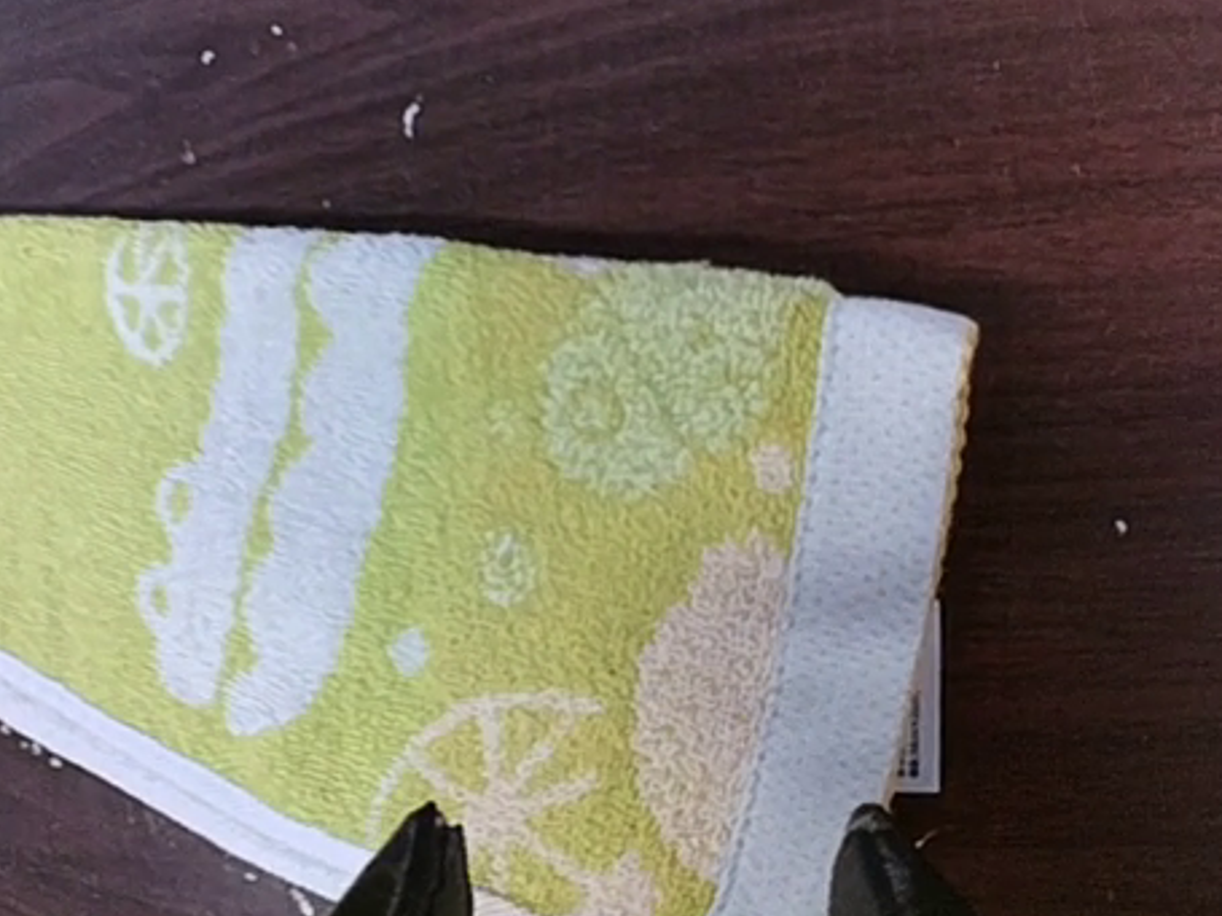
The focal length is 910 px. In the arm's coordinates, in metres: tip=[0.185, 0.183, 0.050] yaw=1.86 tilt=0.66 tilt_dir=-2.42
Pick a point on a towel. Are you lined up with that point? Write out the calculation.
Towel: at (323, 533)
Spot straight below the gripper: (713, 781)
Offset right in the picture ≈ -0.071 m
Offset up in the picture ≈ 0.036 m
Picture right, in the arm's axes = (cos(yaw), sin(yaw)) = (cos(1.86), sin(1.86)) = (-0.285, 0.958)
Picture up, in the arm's axes = (-sin(yaw), cos(yaw)) = (-0.958, -0.285)
Move = offset right × picture right + offset up × picture up = -0.071 × (-0.285, 0.958) + 0.036 × (-0.958, -0.285) = (-0.014, -0.078) m
Target = tip + move = (0.185, 0.183) + (-0.014, -0.078) = (0.171, 0.105) m
Distance to move = √((-0.014)² + (-0.078)²) = 0.079 m
Lined up (within 0.02 m)? 0.079 ≥ 0.02, so no
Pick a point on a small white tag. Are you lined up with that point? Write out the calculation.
Small white tag: at (919, 772)
Spot straight below the gripper: (713, 781)
Offset right in the picture ≈ 0.029 m
Offset up in the picture ≈ -0.003 m
Picture right, in the arm's axes = (cos(yaw), sin(yaw)) = (cos(1.86), sin(1.86)) = (-0.285, 0.958)
Picture up, in the arm's axes = (-sin(yaw), cos(yaw)) = (-0.958, -0.285)
Move = offset right × picture right + offset up × picture up = 0.029 × (-0.285, 0.958) + (-0.003) × (-0.958, -0.285) = (-0.005, 0.029) m
Target = tip + move = (0.185, 0.183) + (-0.005, 0.029) = (0.180, 0.212) m
Distance to move = √((-0.005)² + 0.029²) = 0.029 m
Lined up (within 0.02 m)? 0.029 ≥ 0.02, so no
